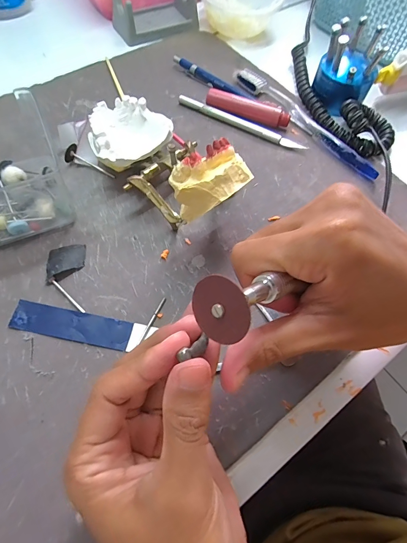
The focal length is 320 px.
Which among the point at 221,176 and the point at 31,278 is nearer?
the point at 221,176

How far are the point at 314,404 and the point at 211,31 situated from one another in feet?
1.46

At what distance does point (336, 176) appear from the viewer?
0.30 metres

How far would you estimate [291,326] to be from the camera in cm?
15.3

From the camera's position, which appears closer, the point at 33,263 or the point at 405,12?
the point at 33,263

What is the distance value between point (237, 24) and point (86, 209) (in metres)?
0.30

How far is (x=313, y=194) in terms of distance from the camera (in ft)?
0.97

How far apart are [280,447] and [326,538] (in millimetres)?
258

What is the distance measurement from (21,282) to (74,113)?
190mm

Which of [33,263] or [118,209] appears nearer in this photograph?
[33,263]

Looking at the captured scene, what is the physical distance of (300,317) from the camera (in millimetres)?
156

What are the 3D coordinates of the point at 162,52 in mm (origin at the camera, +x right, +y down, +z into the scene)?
(-49, -261, 384)

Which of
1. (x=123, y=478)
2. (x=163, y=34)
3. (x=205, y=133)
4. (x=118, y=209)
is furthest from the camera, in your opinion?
(x=163, y=34)

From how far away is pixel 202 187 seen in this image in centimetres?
20.4

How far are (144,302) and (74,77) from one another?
27.9 centimetres

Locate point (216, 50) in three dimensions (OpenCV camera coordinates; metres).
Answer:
(0.016, -0.269, 0.391)

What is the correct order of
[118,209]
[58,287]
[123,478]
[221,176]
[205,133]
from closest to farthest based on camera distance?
[123,478] → [221,176] → [58,287] → [118,209] → [205,133]

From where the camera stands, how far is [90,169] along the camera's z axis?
293 millimetres

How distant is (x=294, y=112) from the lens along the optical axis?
1.110ft

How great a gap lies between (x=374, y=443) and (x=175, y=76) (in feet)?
1.77

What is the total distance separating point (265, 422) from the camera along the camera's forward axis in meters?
0.21

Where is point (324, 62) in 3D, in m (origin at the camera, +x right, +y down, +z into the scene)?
(0.124, -0.215, 0.331)

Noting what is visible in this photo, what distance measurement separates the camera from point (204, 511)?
129 millimetres
